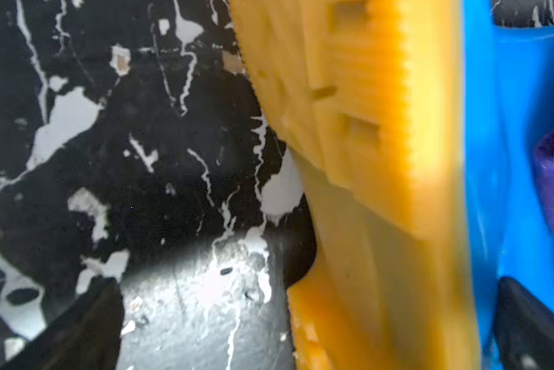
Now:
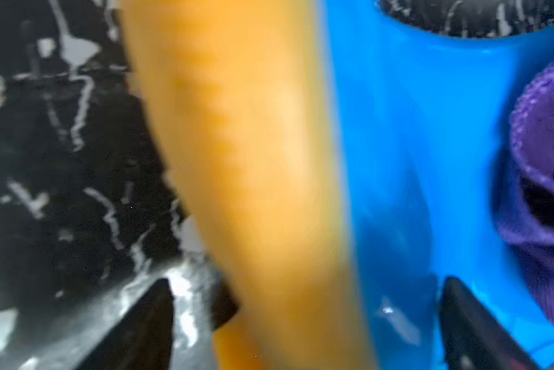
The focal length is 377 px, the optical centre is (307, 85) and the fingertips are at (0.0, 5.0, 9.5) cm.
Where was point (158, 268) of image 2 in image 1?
[241, 226]
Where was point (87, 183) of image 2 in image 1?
[189, 144]
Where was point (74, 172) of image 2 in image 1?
[180, 134]
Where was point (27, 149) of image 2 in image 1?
[145, 111]
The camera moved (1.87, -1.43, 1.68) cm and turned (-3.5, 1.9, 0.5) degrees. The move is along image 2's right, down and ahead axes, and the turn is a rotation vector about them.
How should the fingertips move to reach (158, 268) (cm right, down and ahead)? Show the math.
Same point in image 1: (241, 226)
Lens distortion: small
Corrected for the turn = (241, 226) rotated by (3.5, -1.9, -0.5) degrees = (231, 202)
Parallax in x = 231 - 158 = 73 px
Pixels from centre = 231 - 307 = -76 px
Depth = (focal length * move right - pixels from centre * move ahead) / parallax = (377 * 1.87 - (-76) * 1.68) / 73 = (704.99 - (-127.68)) / 73 = 832.67 / 73 = 11.4 cm
Right of the camera ~ -4.5 cm
Down from the camera ~ 5.2 cm
From the fingertips = (right, down, depth) - fingertips = (-4.5, 5.2, 11.4) - (0.0, 5.0, 9.5) = (-4.5, 0.2, 1.9) cm
Would closing now pinch that exact spot? no
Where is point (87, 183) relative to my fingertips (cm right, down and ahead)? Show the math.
Same point in image 1: (189, 144)
Lens distortion: small
Corrected for the turn = (189, 144) rotated by (3.5, -1.9, -0.5) degrees = (177, 122)
Parallax in x = 177 - 87 = 90 px
Pixels from centre = 177 - 307 = -130 px
Depth = (focal length * move right - pixels from centre * move ahead) / parallax = (377 * 1.87 - (-130) * 1.68) / 90 = (704.99 - (-218.4)) / 90 = 923.39 / 90 = 10.3 cm
Right of the camera ~ -6.0 cm
Down from the camera ~ 2.5 cm
From the fingertips = (right, down, depth) - fingertips = (-6.0, 2.5, 10.3) - (0.0, 5.0, 9.5) = (-6.0, -2.5, 0.8) cm
Would closing now pinch that exact spot? no
